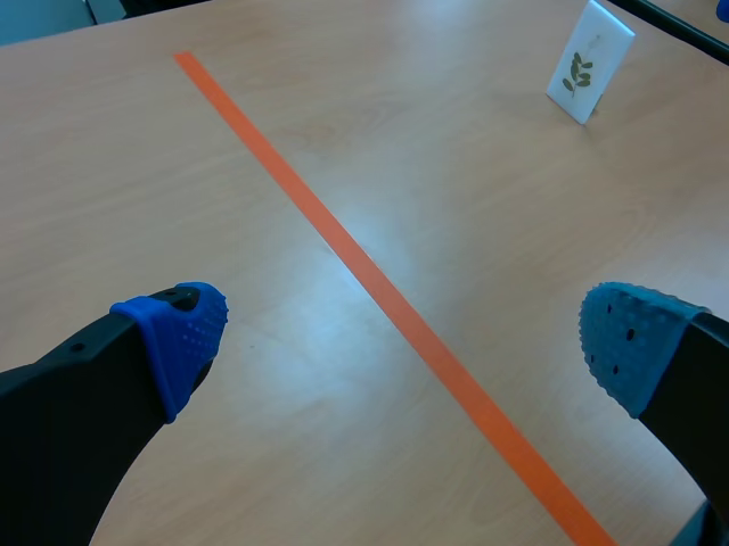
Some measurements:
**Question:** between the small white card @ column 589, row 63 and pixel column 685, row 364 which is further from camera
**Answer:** small white card @ column 589, row 63

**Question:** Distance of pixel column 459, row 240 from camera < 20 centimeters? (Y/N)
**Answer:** N

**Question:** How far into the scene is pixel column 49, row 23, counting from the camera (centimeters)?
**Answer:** 81.9

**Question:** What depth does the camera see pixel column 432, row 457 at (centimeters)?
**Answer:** 26.9

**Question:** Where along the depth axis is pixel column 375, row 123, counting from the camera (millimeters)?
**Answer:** 435

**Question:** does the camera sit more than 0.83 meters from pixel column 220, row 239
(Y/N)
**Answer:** N

